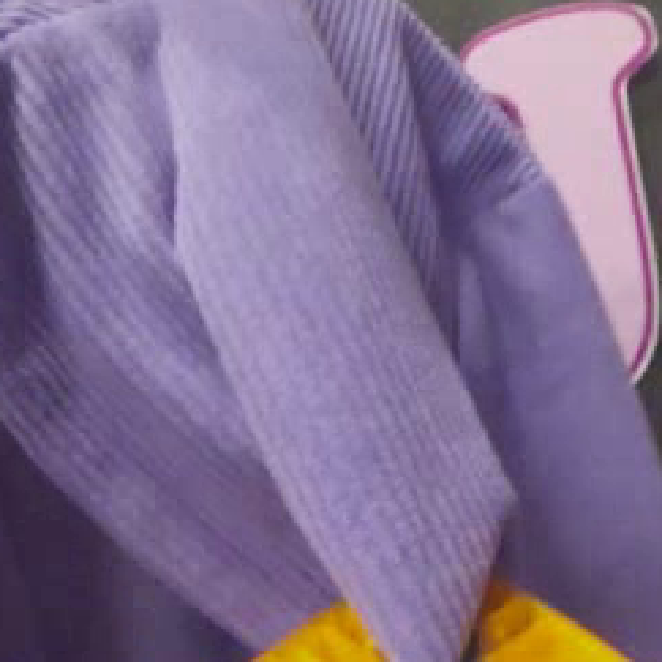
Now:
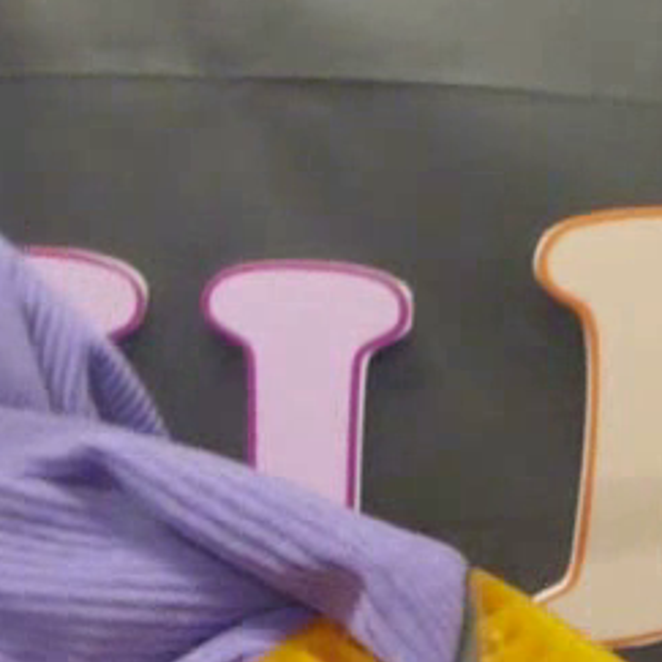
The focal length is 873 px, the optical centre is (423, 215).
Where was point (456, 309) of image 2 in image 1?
out of view
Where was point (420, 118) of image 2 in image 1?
out of view
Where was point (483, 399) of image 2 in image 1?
out of view
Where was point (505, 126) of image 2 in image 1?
out of view
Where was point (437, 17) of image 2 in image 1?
out of view
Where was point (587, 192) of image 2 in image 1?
out of view
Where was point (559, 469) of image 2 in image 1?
out of view
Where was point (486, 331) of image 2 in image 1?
out of view
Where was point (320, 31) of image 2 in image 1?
out of view
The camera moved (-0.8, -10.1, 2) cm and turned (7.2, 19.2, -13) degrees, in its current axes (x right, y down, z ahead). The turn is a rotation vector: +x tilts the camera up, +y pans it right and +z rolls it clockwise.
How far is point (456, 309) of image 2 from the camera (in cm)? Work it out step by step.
In image 1: out of view, so can't triangulate
Depth by eye ≈ 47.1 cm
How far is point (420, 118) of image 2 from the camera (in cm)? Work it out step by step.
In image 1: out of view, so can't triangulate
Depth by eye ≈ 50.0 cm
